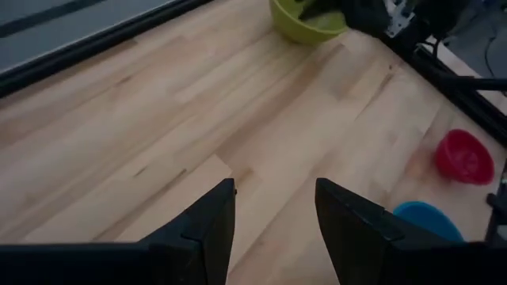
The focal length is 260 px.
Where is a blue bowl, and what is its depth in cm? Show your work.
Pixel: (416, 212)
Opposite edges: (400, 204), (459, 231)
Span in the image = sqrt((459 - 400)^2 + (231 - 204)^2) = 65 px
Physical span: about 10.5 cm
Distance = focal length * physical span / span in the image = 260 * 10.5 / 65 = 42.0 cm
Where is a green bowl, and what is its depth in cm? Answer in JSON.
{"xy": [315, 31], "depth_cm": 47.3}
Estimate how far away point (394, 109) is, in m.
0.56
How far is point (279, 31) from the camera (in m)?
0.56
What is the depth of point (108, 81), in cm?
39.8
